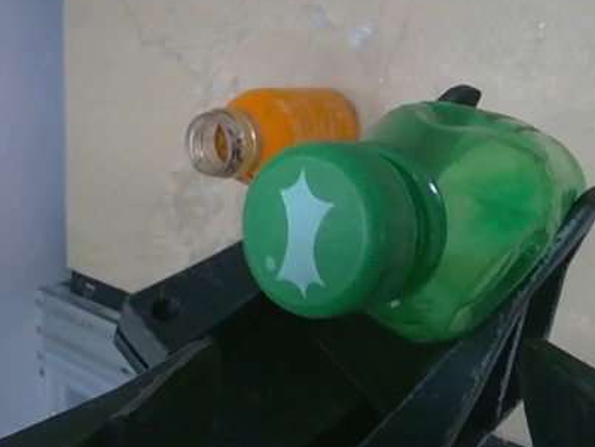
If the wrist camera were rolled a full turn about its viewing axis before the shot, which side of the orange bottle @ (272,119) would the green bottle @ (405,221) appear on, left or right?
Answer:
right
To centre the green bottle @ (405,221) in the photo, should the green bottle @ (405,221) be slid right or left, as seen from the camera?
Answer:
left
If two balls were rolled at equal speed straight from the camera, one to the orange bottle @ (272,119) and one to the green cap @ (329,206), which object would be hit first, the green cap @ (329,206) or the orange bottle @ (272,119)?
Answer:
the green cap
